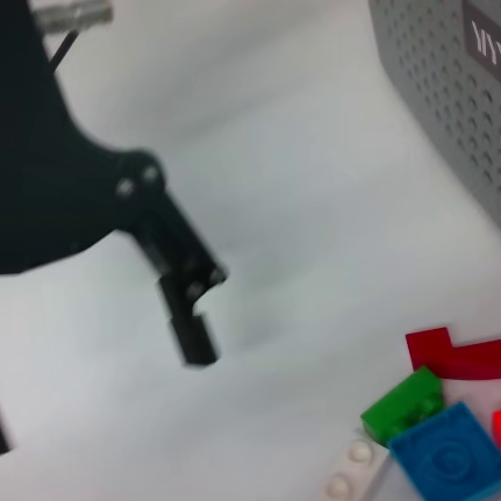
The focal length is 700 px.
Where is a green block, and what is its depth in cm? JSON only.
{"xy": [416, 400], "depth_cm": 26.3}
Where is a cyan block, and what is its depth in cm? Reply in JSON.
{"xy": [449, 458], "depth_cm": 24.9}
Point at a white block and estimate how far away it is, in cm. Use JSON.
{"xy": [343, 494], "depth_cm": 26.3}
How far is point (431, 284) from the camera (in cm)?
30.1
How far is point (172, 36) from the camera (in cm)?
47.4
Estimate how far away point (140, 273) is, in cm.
36.6
